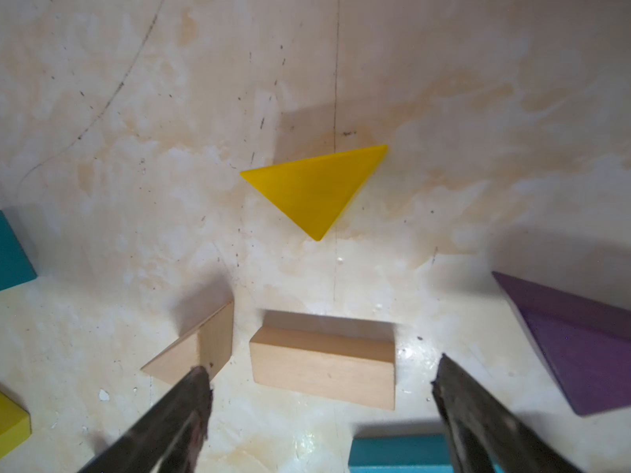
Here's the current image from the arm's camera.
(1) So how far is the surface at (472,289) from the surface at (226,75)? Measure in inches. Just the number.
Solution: 5.8
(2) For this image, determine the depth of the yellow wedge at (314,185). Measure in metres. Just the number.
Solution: 0.097
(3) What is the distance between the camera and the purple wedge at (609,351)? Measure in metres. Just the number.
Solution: 0.080
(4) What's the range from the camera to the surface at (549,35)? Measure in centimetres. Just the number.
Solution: 8.8
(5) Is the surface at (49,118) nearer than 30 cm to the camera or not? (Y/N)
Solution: Y
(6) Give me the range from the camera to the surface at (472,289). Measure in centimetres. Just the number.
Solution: 11.5
